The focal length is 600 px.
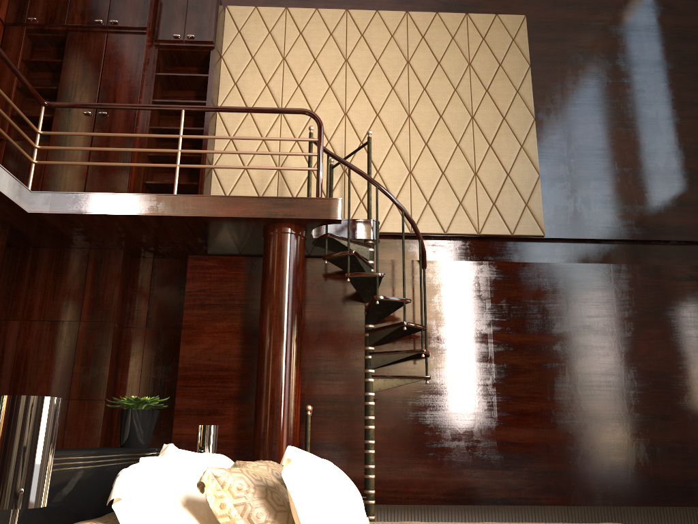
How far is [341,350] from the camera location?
4.51 m

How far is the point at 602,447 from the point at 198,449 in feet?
10.00

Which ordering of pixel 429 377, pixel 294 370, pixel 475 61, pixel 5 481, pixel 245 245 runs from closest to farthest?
pixel 5 481
pixel 294 370
pixel 429 377
pixel 245 245
pixel 475 61

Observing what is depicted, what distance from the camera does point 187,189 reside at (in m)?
5.32

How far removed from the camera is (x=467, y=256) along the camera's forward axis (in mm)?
5450

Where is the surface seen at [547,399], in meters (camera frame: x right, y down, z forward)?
(1.47, 1.01, 4.46)

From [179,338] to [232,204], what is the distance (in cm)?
141

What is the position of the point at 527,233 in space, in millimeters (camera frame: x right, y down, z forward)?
(1606, -254, 5426)

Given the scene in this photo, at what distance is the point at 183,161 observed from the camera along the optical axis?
17.6 feet

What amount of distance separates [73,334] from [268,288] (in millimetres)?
1743

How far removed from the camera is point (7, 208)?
4146 millimetres

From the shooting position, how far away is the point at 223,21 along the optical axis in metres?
5.91

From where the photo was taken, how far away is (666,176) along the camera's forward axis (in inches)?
223

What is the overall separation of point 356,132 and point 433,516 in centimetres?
339

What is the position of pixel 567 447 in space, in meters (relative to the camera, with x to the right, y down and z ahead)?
(1.58, 1.34, 4.36)

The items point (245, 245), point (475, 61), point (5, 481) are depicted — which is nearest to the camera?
point (5, 481)

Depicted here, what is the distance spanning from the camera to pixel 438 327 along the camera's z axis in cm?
458

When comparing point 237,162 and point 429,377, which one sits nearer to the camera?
point 429,377

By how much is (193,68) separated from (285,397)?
3467 mm

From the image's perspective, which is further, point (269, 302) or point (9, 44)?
point (9, 44)

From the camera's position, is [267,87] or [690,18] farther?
[690,18]

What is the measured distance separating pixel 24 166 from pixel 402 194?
321cm

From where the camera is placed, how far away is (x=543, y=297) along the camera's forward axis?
4678mm
